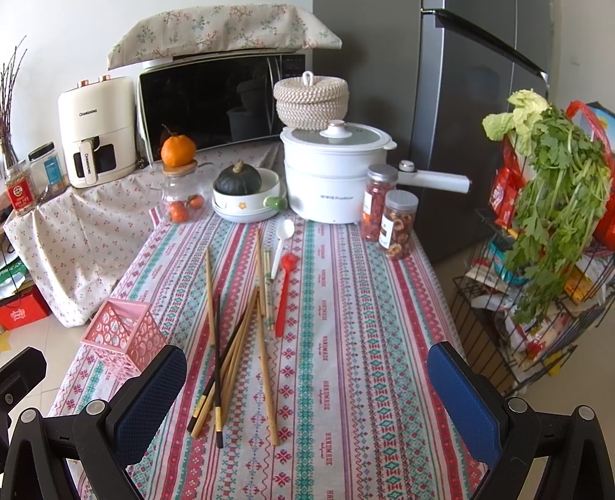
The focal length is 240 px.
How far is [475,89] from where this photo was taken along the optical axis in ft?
1.951

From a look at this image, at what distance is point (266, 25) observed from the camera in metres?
0.539

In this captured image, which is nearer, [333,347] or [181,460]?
[181,460]

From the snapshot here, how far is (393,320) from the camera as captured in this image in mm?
412

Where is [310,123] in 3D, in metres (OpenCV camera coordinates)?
(0.003, -0.294, 0.569)

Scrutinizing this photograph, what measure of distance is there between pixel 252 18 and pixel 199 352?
74.7cm

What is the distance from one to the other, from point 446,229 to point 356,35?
0.706 meters

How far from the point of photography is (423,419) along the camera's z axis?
27.8cm

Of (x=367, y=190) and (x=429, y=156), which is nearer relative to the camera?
(x=367, y=190)

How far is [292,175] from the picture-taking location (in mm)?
583

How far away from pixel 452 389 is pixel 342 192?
500 millimetres

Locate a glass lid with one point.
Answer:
[362, 136]

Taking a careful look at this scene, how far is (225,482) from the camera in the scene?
0.728ft

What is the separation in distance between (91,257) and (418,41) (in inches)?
43.16

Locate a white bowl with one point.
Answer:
[229, 204]

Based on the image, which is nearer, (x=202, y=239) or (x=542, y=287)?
(x=542, y=287)

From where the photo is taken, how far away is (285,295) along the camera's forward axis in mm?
455

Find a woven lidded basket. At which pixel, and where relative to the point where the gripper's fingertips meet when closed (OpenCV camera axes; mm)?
(311, 99), offset (4, -362, 389)

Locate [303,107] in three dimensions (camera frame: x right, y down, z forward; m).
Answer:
(-0.011, -0.317, 0.539)

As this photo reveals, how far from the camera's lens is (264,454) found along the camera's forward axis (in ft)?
0.837

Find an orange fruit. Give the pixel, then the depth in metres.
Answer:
[178,212], 0.611 metres
